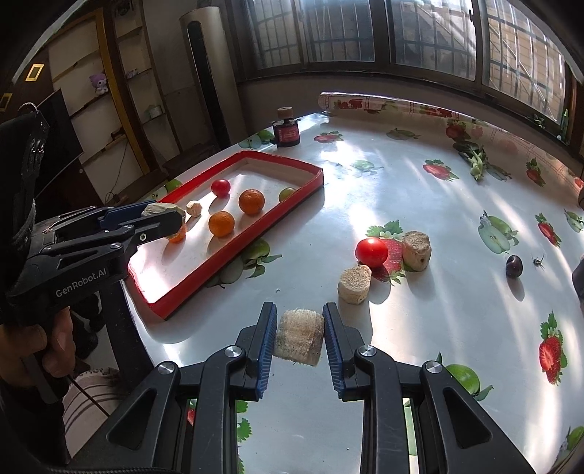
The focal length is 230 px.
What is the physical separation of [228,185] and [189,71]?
6.602 feet

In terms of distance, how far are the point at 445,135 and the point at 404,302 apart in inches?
21.25

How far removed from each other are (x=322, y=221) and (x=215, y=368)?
24.5cm

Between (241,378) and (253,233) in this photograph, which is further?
(253,233)

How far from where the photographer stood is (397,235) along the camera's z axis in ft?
0.841

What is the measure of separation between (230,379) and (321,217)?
25.1cm

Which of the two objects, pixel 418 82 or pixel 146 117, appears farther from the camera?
pixel 146 117

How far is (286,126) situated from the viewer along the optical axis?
44.5 cm

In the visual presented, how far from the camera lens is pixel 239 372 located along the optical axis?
6.9 centimetres

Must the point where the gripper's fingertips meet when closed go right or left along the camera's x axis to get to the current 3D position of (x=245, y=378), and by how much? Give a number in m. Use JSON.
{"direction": "left", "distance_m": 0.019}

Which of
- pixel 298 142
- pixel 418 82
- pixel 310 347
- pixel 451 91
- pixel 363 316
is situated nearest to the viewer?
pixel 310 347

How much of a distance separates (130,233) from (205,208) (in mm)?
248

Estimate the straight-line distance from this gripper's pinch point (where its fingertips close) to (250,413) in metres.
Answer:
0.106

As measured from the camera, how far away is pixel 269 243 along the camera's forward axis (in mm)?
274

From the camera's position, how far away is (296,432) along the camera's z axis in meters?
0.134

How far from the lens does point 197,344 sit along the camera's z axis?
194 millimetres

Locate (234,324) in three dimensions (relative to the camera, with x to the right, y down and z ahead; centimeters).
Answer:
(-6.2, 7.2, 20.7)

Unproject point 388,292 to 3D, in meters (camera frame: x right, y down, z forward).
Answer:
(0.090, 0.041, 0.208)

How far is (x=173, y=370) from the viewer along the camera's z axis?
0.201ft

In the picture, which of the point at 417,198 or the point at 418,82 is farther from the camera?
the point at 418,82

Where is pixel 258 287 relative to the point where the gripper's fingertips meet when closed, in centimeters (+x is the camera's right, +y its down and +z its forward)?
(-4.3, 0.1, 10.4)

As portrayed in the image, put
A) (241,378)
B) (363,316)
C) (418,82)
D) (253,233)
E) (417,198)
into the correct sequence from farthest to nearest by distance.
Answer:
(418,82) > (417,198) > (253,233) > (363,316) > (241,378)

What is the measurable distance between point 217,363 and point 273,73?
7.253ft

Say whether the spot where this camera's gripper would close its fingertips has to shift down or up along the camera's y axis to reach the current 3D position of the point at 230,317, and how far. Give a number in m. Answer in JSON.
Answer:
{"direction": "down", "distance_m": 0.030}

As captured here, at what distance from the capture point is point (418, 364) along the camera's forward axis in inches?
6.12

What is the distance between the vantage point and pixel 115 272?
0.290 feet

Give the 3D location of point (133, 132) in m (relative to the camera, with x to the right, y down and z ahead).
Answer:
(-1.451, -1.054, 1.381)
